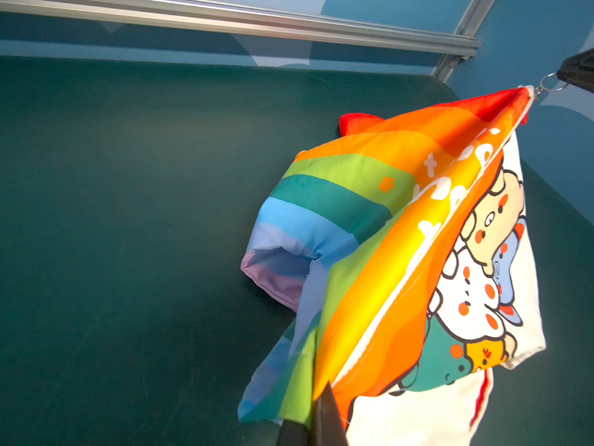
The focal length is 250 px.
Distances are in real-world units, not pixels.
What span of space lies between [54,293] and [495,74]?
0.87 meters

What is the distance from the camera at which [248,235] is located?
28.6cm

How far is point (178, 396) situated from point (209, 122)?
0.33 m

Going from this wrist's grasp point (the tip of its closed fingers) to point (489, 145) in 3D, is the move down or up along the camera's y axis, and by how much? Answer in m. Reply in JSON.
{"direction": "up", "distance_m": 0.098}

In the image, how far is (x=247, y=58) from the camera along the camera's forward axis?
1.649ft

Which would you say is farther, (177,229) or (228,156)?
(228,156)

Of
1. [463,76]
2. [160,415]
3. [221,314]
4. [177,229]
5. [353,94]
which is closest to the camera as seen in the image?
[160,415]

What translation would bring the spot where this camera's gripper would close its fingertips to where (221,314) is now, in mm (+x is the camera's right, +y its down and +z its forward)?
(-75, 22, 143)

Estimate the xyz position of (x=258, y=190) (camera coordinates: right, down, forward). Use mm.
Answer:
(-49, -37, 326)

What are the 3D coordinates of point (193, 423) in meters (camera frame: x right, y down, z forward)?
(-0.079, 0.144, 0.184)

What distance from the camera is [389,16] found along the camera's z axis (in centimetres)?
55.0

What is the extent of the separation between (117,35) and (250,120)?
0.23m

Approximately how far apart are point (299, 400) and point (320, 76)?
575 millimetres

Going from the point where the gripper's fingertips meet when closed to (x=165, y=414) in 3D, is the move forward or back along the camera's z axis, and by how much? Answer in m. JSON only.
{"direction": "forward", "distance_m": 0.095}

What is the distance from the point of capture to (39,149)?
29.9 centimetres

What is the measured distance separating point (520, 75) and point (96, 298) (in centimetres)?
84.4

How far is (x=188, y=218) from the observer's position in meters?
0.28

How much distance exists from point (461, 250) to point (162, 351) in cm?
28.8

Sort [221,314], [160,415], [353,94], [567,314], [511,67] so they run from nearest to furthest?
[160,415]
[221,314]
[567,314]
[353,94]
[511,67]

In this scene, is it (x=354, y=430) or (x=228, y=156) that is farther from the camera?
(x=228, y=156)

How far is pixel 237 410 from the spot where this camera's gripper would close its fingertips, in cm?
14.1

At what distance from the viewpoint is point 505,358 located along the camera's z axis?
0.24m

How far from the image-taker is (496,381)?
24.5 cm

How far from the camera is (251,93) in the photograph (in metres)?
0.45

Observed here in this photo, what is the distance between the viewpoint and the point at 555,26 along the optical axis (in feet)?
1.65

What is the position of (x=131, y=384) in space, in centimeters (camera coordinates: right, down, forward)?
(-12.9, 11.8, 19.2)
